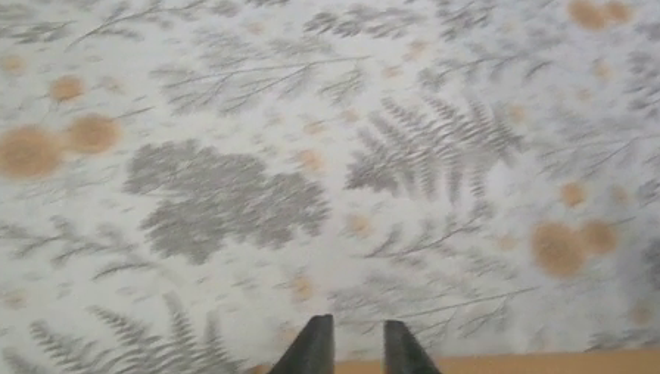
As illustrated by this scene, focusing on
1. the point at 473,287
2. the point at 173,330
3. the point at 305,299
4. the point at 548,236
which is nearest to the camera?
the point at 173,330

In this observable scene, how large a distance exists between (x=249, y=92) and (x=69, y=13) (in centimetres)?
13.4

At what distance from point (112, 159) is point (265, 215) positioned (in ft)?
0.337

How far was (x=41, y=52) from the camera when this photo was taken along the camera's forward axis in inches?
17.55

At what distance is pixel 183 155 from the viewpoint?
429 millimetres

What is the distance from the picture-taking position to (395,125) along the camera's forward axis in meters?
0.484

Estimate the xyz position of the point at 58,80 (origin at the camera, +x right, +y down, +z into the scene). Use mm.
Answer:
(-178, -69, 437)

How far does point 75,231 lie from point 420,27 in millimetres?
319

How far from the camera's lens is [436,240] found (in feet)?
1.445

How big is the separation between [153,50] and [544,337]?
1.115 feet

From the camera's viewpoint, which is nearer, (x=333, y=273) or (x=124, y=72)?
(x=333, y=273)

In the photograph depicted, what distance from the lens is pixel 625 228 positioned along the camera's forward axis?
19.16 inches

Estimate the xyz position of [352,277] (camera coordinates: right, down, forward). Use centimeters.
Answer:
(1.5, 6.0, 41.2)

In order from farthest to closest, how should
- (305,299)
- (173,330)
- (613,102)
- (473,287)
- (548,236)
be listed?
(613,102), (548,236), (473,287), (305,299), (173,330)

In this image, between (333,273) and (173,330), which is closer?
(173,330)

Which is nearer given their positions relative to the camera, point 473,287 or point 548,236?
point 473,287

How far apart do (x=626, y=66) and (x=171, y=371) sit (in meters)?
0.481

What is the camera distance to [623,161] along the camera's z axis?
0.523m

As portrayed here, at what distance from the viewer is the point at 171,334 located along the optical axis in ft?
1.207

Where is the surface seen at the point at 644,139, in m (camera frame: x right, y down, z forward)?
(0.275, -0.042, 0.542)

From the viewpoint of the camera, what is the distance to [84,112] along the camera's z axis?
0.429 m

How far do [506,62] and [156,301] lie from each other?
1.151 ft

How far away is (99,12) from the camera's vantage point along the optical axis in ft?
1.552
